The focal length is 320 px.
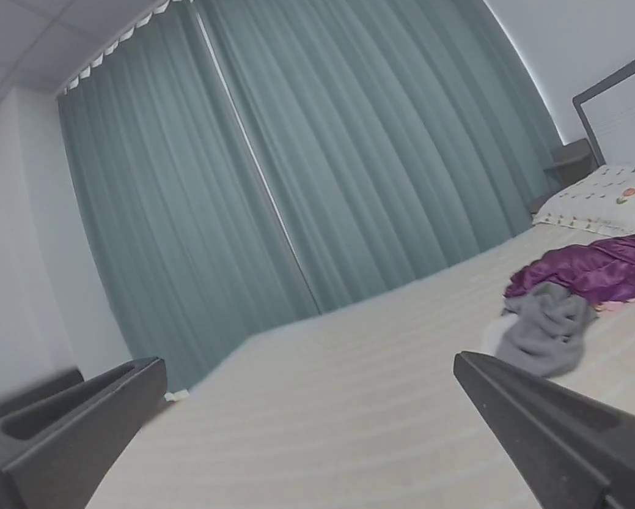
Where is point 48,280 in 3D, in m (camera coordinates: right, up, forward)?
(-1.890, -0.250, 1.822)

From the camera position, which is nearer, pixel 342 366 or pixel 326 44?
pixel 342 366

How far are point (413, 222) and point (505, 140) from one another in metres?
0.700

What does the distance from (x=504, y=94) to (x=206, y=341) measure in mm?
2442

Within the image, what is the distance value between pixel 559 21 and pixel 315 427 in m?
1.747

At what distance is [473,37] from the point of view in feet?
4.748

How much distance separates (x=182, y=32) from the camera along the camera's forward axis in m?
1.814

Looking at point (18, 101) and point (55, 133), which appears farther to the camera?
point (55, 133)

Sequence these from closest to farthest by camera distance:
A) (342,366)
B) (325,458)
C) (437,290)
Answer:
(325,458) < (342,366) < (437,290)

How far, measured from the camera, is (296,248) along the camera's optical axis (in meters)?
1.874

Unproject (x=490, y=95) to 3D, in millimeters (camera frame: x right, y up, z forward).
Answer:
(981, 852, 1501)

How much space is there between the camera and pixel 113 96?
2031 mm

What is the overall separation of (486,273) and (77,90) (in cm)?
327.8

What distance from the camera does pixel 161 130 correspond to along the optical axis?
1.965m

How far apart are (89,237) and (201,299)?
118.2 centimetres

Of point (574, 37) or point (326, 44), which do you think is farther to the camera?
point (326, 44)

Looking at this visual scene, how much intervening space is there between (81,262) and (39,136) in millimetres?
1143

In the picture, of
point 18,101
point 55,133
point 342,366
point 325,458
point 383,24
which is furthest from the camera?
point 55,133

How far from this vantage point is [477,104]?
1.525m

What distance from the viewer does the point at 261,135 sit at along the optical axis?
1.804 m

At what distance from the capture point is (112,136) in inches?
81.91

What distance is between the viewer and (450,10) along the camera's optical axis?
1.439 meters

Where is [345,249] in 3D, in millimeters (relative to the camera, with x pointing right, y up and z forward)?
(161, 27, 1814)
